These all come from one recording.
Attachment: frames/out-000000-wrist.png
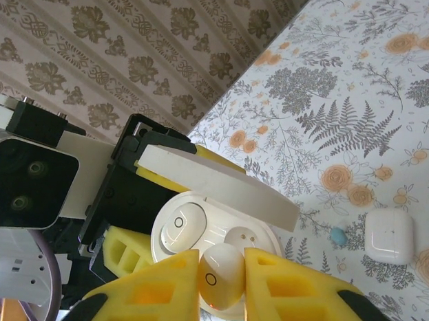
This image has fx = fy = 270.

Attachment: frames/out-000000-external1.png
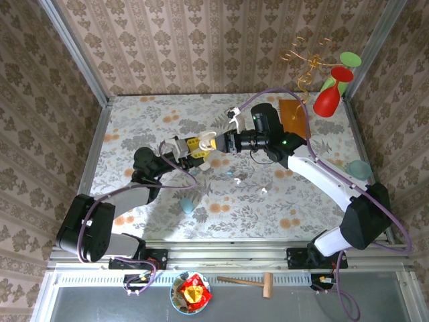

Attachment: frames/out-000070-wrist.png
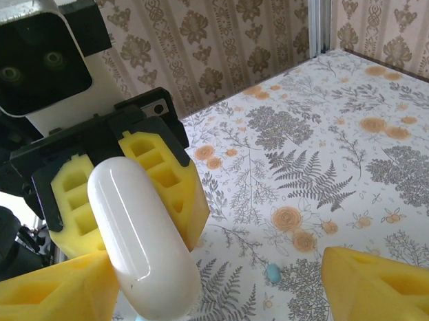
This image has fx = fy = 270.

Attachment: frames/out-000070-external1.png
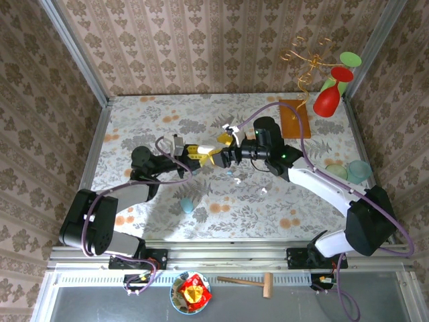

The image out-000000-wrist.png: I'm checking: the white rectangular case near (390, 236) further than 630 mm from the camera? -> no
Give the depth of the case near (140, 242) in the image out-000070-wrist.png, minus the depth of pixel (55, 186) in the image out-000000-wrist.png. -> -57 mm
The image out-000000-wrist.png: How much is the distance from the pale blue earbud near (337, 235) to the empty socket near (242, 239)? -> approx. 263 mm
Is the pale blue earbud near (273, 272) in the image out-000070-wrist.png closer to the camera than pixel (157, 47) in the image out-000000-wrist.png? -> yes
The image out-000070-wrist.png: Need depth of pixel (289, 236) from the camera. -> approx. 360 mm
